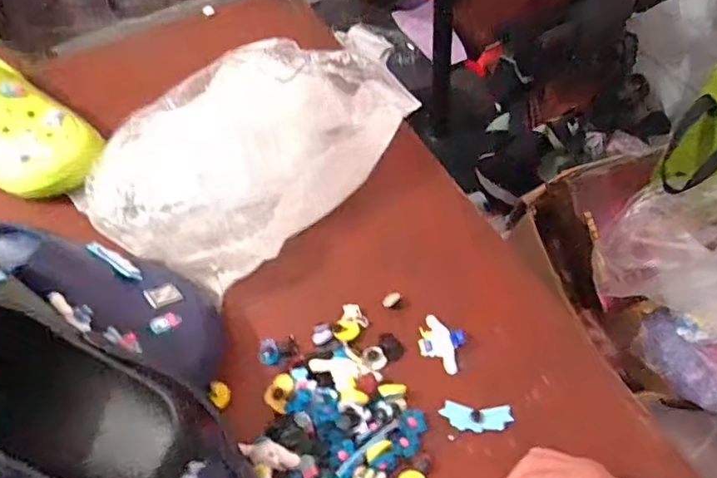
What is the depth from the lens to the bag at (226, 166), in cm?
61.2
